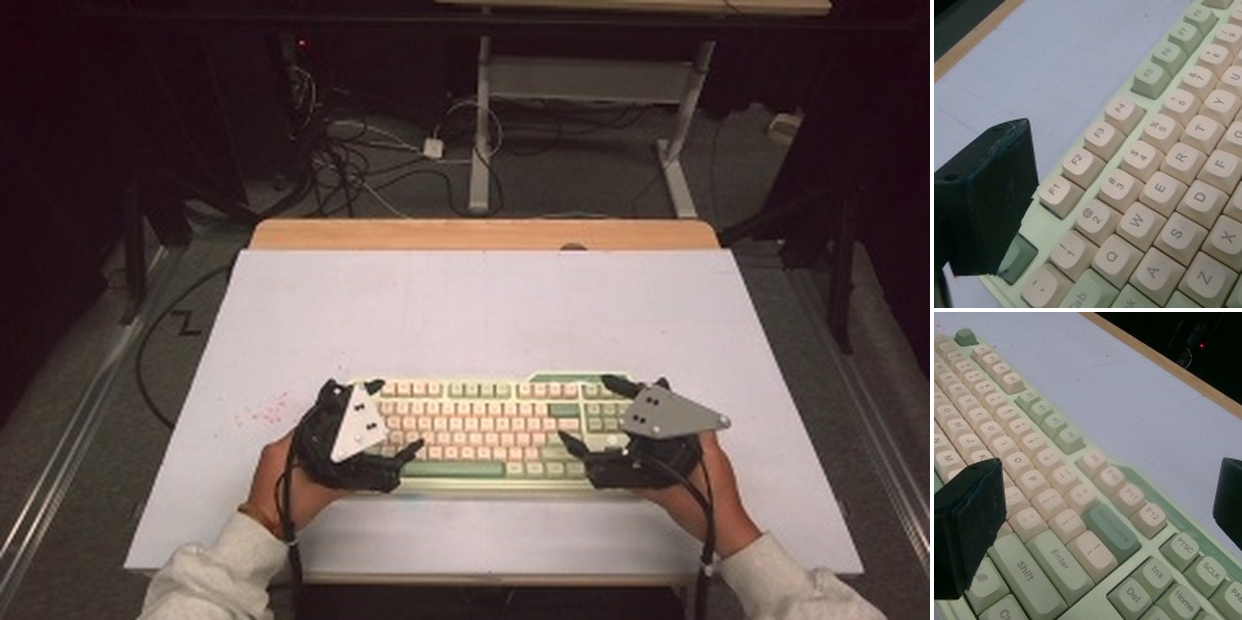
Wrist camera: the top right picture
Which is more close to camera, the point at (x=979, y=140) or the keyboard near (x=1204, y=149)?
the point at (x=979, y=140)

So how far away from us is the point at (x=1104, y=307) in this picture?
~12.5 cm

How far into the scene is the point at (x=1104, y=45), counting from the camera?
~28.1 cm

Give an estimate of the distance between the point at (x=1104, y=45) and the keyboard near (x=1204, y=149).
~17.3 cm

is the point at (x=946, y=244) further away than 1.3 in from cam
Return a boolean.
true

